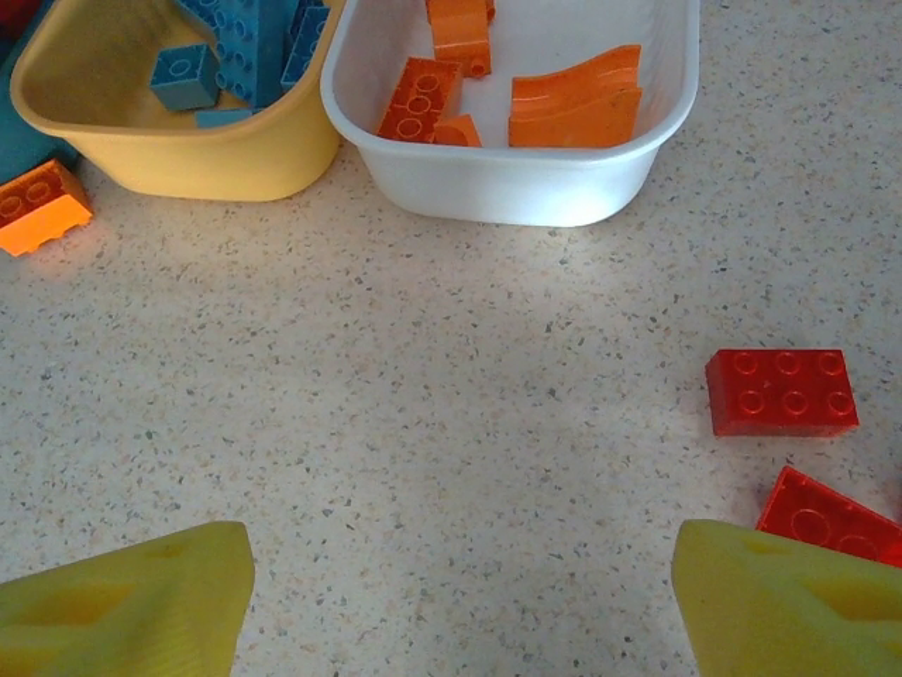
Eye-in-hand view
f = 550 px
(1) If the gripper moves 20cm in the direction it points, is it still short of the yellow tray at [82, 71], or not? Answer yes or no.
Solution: yes
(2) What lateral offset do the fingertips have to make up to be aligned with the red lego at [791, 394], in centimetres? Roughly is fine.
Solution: 13 right
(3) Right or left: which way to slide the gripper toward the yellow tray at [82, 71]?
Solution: left
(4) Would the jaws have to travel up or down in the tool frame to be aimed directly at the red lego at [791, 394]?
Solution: down
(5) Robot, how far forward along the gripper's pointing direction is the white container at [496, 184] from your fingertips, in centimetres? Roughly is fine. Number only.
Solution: 18
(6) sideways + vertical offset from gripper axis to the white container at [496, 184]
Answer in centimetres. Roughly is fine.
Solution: 2 right and 3 up
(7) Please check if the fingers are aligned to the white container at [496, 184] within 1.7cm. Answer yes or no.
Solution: no
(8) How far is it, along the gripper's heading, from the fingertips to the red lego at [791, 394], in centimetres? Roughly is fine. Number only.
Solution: 11
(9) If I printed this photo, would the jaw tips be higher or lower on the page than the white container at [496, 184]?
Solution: lower
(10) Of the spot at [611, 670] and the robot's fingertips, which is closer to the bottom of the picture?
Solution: the spot at [611, 670]
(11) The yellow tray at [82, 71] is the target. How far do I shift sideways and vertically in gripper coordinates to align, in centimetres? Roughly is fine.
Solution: 21 left and 7 up
